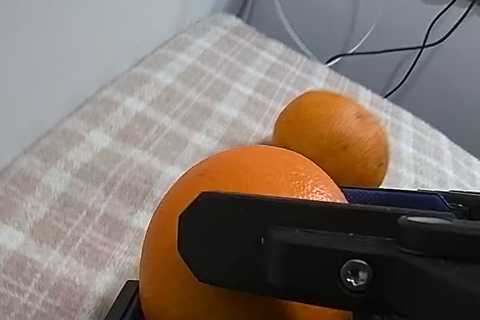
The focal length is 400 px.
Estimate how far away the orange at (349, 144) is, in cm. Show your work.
Physical size: about 6.6 cm
Edge pixels: (287, 105), (386, 168)
Size in the image = sqrt((386 - 287)^2 + (168 - 105)^2) = 117 px
Distance = focal length * physical size / size in the image = 400 * 6.6 / 117 = 22.6 cm
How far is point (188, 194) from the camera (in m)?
0.105
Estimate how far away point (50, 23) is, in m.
0.147
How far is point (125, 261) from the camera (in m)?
0.158
